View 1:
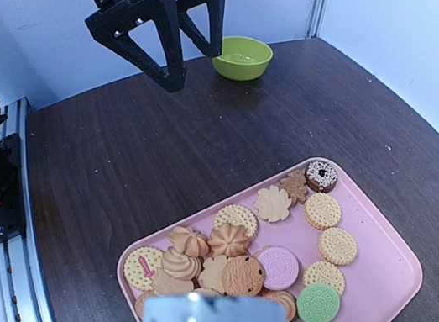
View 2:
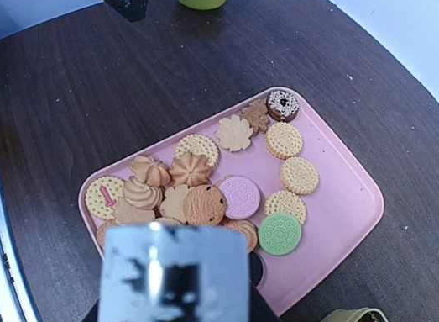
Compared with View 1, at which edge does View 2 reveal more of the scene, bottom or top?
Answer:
Bottom
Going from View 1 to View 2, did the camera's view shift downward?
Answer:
Yes
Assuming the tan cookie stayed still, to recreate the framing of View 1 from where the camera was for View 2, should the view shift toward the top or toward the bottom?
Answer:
Toward the top
